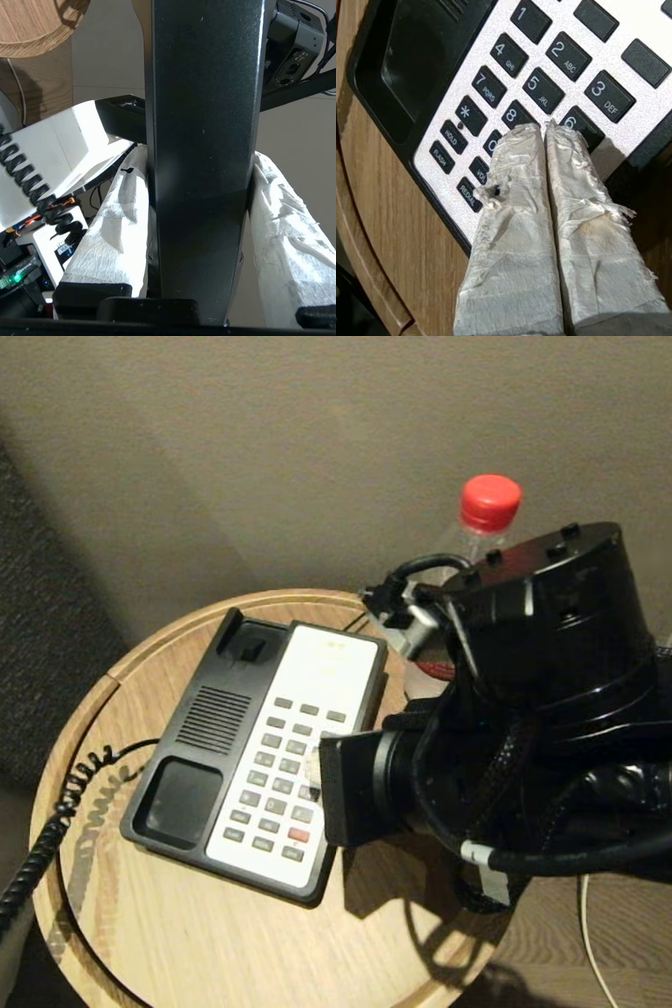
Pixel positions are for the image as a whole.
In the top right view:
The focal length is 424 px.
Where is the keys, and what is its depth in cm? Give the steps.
Position in the image: (543, 90)
Opposite edges: (529, 77), (557, 105)
Size in pixels = √((557 - 529)² + (105 - 77)²) = 40 px
Real size ≈ 1.4 cm
Depth = focal length × real size / size in pixels = 424 × 1.4 / 40 = 14.8 cm
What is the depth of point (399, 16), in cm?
22.8
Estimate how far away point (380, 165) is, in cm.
26.9
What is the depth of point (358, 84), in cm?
24.8
